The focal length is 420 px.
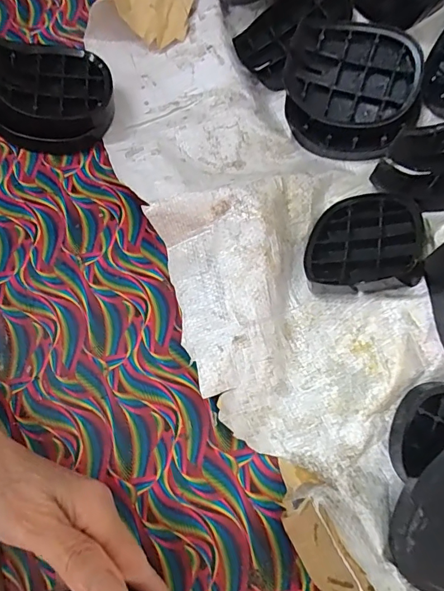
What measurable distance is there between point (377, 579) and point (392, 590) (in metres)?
0.01

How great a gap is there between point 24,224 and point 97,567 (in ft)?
0.99

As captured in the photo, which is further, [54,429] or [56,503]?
[54,429]

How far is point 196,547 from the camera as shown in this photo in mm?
298

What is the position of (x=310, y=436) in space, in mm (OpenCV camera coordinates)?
(63, 110, 328)

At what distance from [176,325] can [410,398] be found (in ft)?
0.61

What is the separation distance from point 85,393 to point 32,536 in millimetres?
144

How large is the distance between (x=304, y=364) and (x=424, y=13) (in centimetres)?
35.2

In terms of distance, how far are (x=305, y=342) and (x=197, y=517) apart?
0.17 meters

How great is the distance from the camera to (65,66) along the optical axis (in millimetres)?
418

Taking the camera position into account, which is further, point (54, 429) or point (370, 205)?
point (370, 205)

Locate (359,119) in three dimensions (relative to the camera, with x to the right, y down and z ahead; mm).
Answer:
(122, -163, 445)

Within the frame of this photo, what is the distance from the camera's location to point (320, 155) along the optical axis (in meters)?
0.46

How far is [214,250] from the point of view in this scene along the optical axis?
375mm

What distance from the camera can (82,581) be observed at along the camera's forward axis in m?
0.19

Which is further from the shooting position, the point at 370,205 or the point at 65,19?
the point at 65,19

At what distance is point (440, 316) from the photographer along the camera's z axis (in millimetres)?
329

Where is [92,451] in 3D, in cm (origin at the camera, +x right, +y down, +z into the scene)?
(-10.4, 12.4, 30.9)

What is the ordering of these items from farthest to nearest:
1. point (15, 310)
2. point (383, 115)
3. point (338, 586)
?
1. point (383, 115)
2. point (15, 310)
3. point (338, 586)

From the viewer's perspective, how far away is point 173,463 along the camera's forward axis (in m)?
0.32

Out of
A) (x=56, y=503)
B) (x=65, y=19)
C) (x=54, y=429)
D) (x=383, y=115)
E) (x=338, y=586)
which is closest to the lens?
(x=56, y=503)

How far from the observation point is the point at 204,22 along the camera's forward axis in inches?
19.78

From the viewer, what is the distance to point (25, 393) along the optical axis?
31.6 cm
